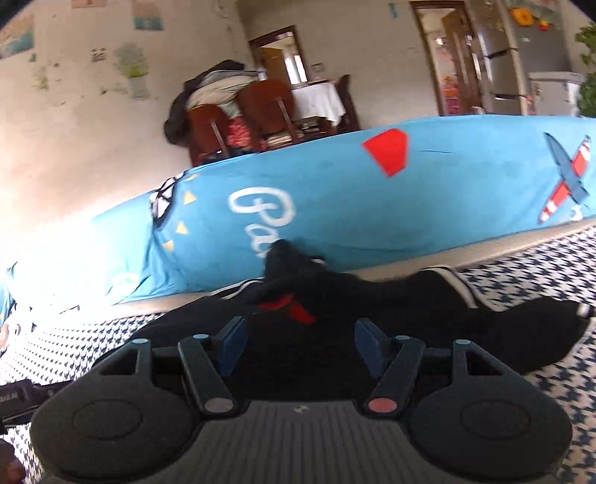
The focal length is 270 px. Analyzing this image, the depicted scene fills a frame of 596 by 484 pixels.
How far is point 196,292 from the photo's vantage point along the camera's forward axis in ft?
1.294

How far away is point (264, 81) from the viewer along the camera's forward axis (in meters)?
1.304

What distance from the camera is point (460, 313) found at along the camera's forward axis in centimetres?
21.9

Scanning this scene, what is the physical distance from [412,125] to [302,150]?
5.87 inches

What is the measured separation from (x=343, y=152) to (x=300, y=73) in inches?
159.64

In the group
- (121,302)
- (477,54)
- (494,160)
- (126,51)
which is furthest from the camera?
(477,54)

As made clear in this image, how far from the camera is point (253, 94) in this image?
4.443 feet

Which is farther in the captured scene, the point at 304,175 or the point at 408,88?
the point at 408,88

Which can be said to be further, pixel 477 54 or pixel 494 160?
pixel 477 54

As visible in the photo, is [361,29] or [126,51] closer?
[126,51]

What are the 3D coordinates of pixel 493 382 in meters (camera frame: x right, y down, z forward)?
(0.051, 0.033, 0.055)

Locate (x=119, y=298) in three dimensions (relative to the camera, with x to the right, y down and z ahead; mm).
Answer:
(-333, 74, 431)

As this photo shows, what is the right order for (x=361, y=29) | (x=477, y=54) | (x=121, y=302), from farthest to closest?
(x=361, y=29) → (x=477, y=54) → (x=121, y=302)

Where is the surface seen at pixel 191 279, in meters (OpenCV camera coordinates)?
(-0.160, 0.030, 0.390)

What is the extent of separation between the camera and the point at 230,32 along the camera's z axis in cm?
212.5

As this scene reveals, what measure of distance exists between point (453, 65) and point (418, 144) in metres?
4.344

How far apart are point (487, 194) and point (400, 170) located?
12.4cm

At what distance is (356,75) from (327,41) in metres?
0.658

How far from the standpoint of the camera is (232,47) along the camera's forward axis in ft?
7.191

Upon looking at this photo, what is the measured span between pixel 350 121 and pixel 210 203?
178.9 cm

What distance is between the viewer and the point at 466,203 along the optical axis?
30.2 centimetres

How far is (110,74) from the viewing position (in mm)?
1058

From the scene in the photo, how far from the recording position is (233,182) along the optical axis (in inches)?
13.76
